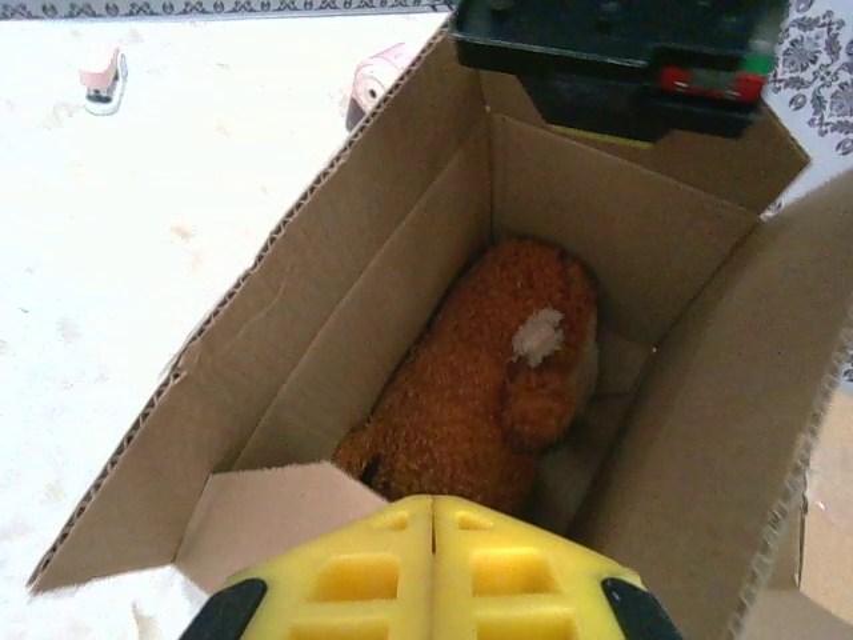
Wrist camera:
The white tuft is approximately 2 cm in width.
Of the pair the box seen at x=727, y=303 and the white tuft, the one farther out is the white tuft.
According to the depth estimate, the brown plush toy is 27 cm from the camera.
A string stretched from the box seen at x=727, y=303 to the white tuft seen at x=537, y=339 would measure 9 cm.
